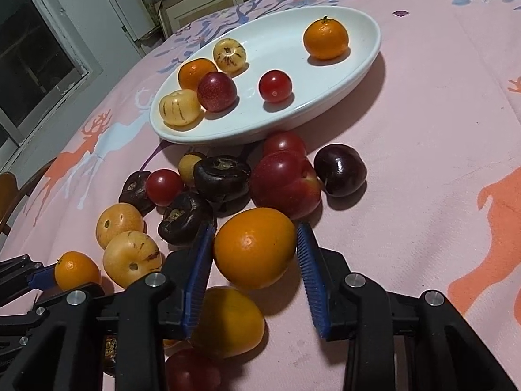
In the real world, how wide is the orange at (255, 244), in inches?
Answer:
The orange at (255, 244): about 1.3 inches.
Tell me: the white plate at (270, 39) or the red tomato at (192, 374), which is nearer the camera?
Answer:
The red tomato is closer.
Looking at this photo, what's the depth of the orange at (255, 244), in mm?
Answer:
The camera is 109 millimetres from the orange at (255, 244).
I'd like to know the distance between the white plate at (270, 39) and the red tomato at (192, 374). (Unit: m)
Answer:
The distance is about 0.366 metres.
